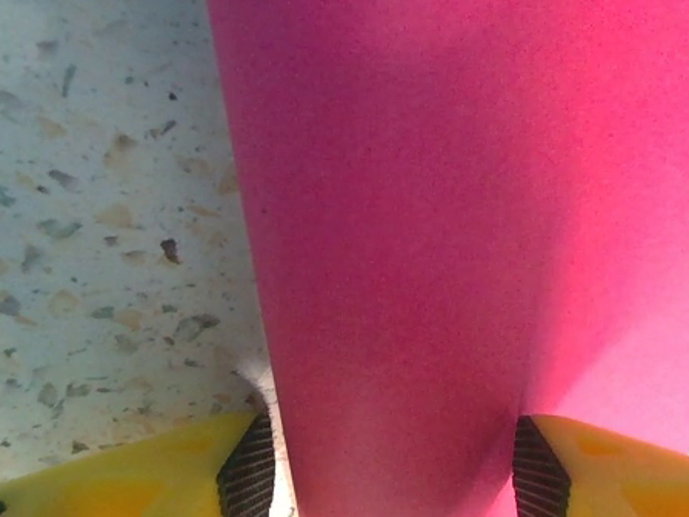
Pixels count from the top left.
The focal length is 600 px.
To be in line with the pink paper near (494, 60), the fingertips should slide 1.3 cm right.
Projected onto the approach axis, the distance from the fingertips to the pink paper near (494, 60) comes to 1.2 cm.
In the gripper's camera frame, the direction toward the pink paper near (494, 60) is up.
